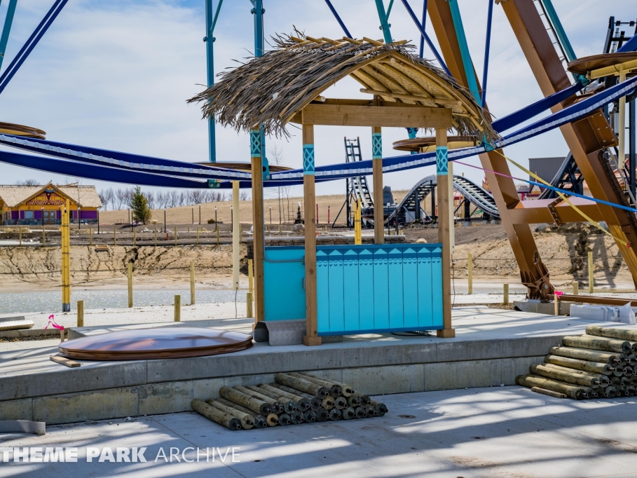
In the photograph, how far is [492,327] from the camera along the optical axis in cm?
1118

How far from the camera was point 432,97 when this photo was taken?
9.96 meters

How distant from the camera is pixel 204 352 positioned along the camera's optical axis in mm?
8361

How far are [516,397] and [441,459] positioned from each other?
287 centimetres

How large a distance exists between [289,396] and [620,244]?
788 cm

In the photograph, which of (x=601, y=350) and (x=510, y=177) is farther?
(x=510, y=177)

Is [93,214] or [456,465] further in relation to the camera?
[93,214]

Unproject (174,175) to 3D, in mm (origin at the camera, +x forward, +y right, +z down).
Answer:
(13284, -2583, -1135)

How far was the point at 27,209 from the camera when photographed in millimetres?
64202

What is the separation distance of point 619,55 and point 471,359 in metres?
5.12

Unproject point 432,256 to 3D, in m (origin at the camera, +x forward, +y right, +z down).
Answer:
(9.90, 1.52, 0.23)

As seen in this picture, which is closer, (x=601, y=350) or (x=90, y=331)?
(x=601, y=350)

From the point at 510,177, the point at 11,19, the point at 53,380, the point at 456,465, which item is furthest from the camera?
the point at 510,177

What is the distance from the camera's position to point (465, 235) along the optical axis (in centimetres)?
4302

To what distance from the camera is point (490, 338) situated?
381 inches

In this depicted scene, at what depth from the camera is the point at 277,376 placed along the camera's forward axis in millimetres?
8499

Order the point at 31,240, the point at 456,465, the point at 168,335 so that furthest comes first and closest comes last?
the point at 31,240 > the point at 168,335 > the point at 456,465

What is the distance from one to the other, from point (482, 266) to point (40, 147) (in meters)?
28.0

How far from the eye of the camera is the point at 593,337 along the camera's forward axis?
9.87 meters

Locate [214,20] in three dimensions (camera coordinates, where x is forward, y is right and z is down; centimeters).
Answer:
(1524, -213, -448)

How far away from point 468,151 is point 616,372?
5356 millimetres

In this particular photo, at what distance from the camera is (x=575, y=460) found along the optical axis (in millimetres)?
6258

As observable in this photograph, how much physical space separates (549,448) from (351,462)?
186 cm
